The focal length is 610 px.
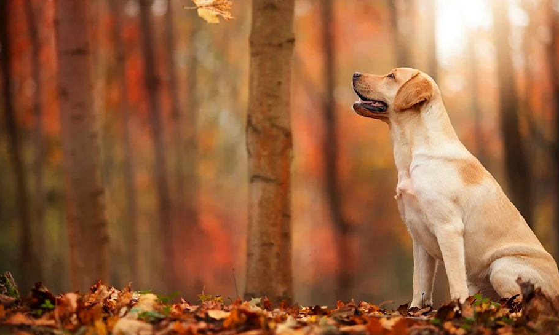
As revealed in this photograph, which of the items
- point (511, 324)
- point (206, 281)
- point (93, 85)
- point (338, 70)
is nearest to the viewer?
point (511, 324)

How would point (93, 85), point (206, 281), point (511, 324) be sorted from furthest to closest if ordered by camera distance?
point (206, 281), point (93, 85), point (511, 324)

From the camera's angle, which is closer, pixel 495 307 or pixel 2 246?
pixel 495 307

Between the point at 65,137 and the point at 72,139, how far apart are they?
0.14 metres

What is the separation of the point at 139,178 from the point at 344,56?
35.6 ft

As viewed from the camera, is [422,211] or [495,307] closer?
[495,307]

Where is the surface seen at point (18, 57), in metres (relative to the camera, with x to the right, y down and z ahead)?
(-9.48, -3.99, 22.10)

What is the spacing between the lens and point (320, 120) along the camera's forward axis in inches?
939

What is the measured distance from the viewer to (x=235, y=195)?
3550 cm

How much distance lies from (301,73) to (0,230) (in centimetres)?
1303

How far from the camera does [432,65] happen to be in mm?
16792

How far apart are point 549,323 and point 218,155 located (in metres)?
28.1

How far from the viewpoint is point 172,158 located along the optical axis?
79.8 feet

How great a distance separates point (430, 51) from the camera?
1698 centimetres

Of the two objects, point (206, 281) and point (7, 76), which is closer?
point (7, 76)

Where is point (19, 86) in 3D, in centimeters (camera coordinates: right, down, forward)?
(-960, -298, 2253)

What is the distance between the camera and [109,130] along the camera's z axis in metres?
24.9

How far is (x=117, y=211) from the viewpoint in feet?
87.2

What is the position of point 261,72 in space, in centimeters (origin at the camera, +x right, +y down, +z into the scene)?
(-19, -103, 659)

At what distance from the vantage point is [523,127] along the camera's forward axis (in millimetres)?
17682

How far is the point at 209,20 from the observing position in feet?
21.4

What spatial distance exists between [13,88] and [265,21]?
14455mm

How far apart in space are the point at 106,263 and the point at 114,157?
61.1ft
